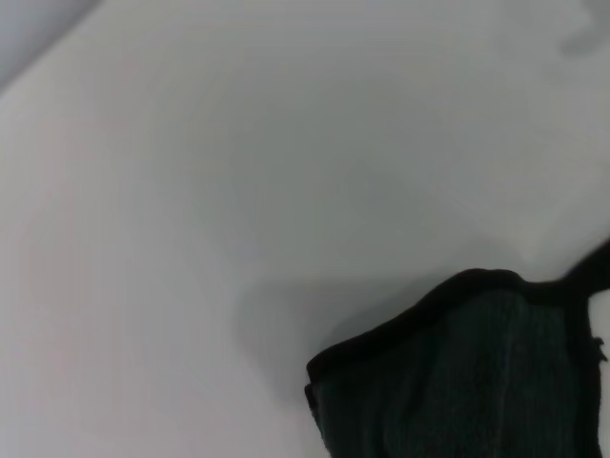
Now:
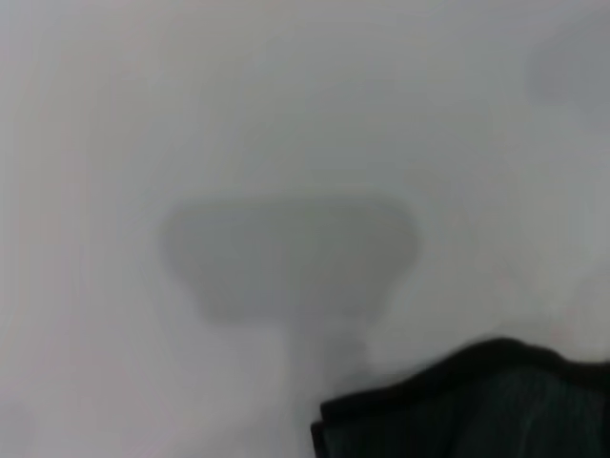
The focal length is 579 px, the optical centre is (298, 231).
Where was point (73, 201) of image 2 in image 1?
out of view
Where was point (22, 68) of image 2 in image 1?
out of view
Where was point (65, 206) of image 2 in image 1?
out of view
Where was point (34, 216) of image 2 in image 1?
out of view
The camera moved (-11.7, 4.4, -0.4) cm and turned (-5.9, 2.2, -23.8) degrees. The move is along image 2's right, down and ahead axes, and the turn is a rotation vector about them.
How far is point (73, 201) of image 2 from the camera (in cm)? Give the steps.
In image 1: out of view, so can't triangulate
Estimated depth ≈ 27.1 cm
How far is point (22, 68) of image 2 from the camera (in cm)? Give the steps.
In image 1: out of view, so can't triangulate
Estimated depth ≈ 29.0 cm
